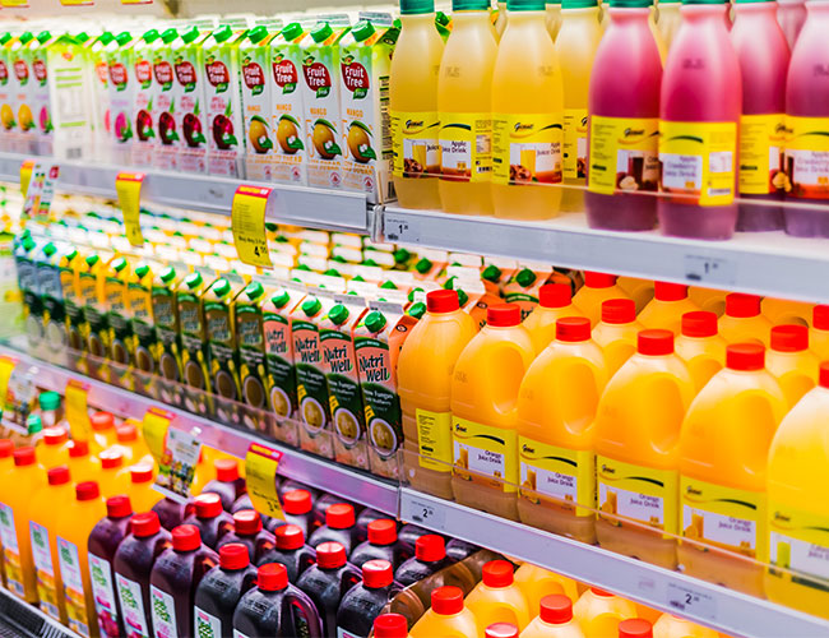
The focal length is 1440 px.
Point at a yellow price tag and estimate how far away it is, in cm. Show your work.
Location: (250, 225)
Endpoints: (248, 186), (254, 264)
Apparent size = √((254 − 248)² + (264 − 186)²) = 78 px
Physical size ≈ 10.4 cm
Depth = focal length × physical size / apparent size = 1440 × 10.4 / 78 = 192.0 cm
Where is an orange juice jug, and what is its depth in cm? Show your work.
Location: (730, 471)
Endpoints: (719, 583), (742, 343)
Apparent size = √((742 − 719)² + (583 − 343)²) = 241 px
Physical size ≈ 24.9 cm
Depth = focal length × physical size / apparent size = 1440 × 24.9 / 241 = 148.8 cm
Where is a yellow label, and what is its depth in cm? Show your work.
Location: (698, 161)
Endpoints: (684, 123), (714, 204)
Apparent size = √((714 − 684)² + (204 − 123)²) = 86 px
Physical size ≈ 8.7 cm
Depth = focal length × physical size / apparent size = 1440 × 8.7 / 86 = 145.7 cm
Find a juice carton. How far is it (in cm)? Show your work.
Location: (367, 105)
Endpoints: (370, 13), (370, 202)
Apparent size = 202 − 13 = 189 px
Physical size ≈ 24.0 cm
Depth = focal length × physical size / apparent size = 1440 × 24.0 / 189 = 182.9 cm
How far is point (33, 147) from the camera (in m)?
2.46
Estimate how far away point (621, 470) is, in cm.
157.3
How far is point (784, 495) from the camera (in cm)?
143.9
